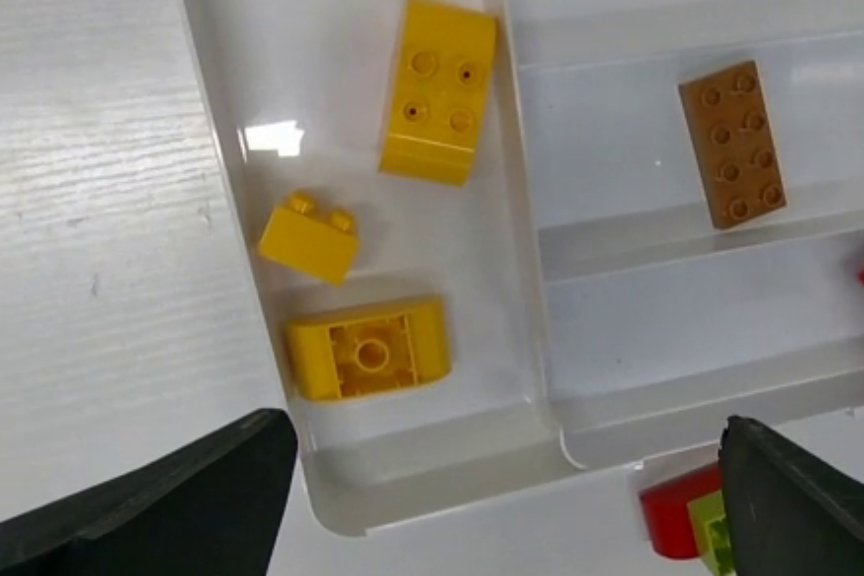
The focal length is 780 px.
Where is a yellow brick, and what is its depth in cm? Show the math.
Pixel: (312, 241)
Endpoints: (271, 219), (354, 257)
Apparent size = √((354 - 271)² + (257 - 219)²) = 91 px
Actual size ≈ 3.1 cm
Distance from the camera = focal length · actual size / apparent size = 780 · 3.1 / 91 = 26.6 cm
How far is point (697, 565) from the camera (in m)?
0.40
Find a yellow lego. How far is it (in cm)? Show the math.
Pixel: (446, 40)
Endpoints: (422, 179), (453, 8)
Apparent size = √((453 - 422)² + (179 - 8)²) = 174 px
Actual size ≈ 6.0 cm
Distance from the camera = focal length · actual size / apparent size = 780 · 6.0 / 174 = 26.9 cm
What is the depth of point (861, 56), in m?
0.34
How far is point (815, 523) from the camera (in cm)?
9.7
